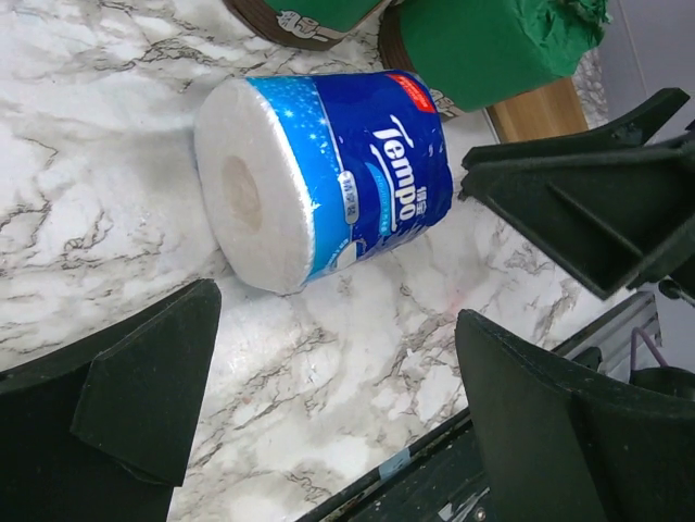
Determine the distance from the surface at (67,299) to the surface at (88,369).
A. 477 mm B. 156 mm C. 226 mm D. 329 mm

B

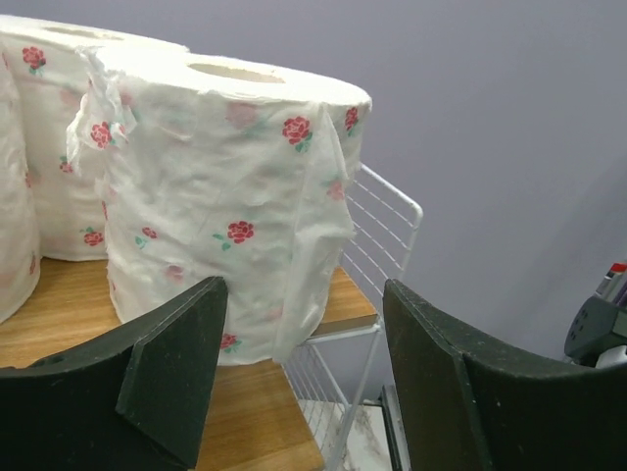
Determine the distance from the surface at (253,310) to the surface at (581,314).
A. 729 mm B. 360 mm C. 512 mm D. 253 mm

B

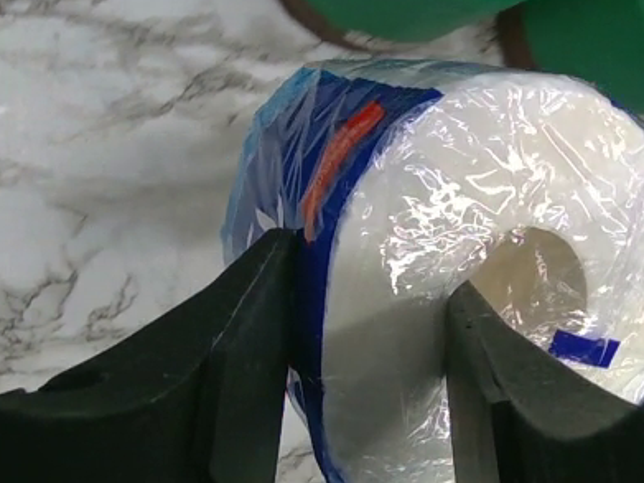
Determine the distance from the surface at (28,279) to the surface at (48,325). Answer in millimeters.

23 mm

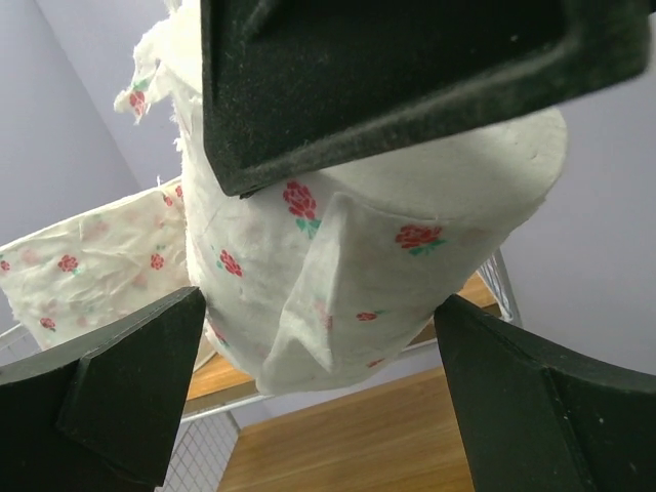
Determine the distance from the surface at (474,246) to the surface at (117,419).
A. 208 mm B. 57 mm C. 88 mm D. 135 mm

C

